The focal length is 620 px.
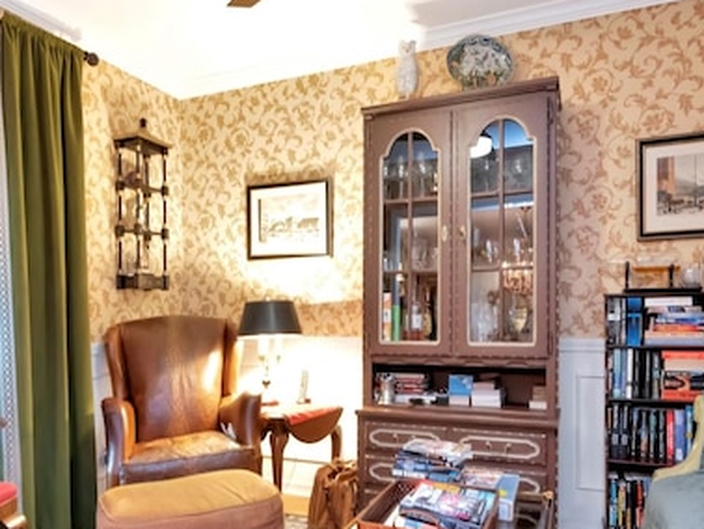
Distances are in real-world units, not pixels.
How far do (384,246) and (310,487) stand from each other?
161 cm

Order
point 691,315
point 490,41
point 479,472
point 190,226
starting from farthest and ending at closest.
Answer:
point 190,226 → point 490,41 → point 691,315 → point 479,472

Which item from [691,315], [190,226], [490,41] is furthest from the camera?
[190,226]

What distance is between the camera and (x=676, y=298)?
2848mm

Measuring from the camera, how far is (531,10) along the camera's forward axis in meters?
3.32

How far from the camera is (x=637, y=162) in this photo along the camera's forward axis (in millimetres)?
3166

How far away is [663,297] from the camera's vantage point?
2.86 m

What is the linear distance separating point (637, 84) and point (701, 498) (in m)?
2.01

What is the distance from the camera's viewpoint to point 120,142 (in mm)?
3529

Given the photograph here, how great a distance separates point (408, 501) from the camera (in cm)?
177

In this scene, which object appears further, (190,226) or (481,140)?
(190,226)

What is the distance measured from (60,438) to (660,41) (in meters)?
3.46

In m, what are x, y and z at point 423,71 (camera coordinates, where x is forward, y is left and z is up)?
(3.57, -0.38, 1.05)

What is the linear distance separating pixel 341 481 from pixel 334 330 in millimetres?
960

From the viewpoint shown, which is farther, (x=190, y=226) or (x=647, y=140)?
(x=190, y=226)

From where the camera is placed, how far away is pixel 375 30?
11.5 feet

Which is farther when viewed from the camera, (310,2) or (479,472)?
(310,2)

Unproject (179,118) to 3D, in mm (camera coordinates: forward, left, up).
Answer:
(4156, 1166, 972)

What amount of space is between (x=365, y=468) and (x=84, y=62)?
8.45 feet

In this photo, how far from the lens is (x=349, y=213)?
12.2 ft

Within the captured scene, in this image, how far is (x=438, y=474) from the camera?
2.09 metres

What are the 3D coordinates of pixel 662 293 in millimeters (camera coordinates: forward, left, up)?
(2850, -1354, -139)

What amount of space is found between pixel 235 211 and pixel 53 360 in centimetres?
154
